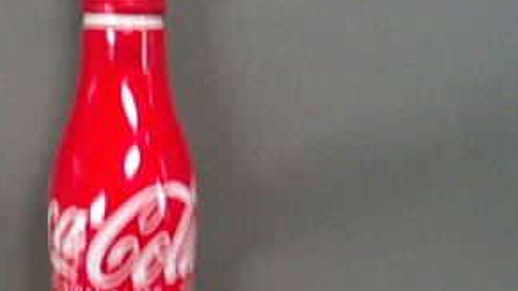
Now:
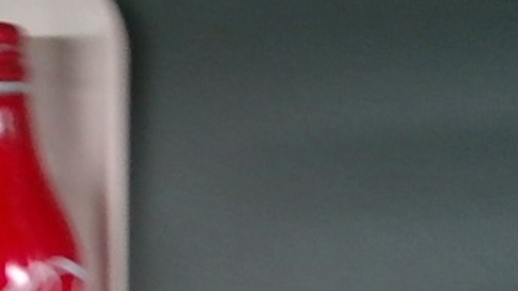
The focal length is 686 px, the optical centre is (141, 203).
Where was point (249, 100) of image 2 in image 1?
out of view
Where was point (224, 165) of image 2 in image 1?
out of view
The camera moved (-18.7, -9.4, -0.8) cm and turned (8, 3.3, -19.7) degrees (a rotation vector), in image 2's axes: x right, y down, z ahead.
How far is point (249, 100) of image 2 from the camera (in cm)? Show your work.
Match in image 1: out of view, so can't triangulate
Depth by eye ~ 24.3 cm
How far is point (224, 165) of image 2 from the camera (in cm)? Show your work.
Match in image 1: out of view, so can't triangulate
Depth by eye ~ 24.7 cm
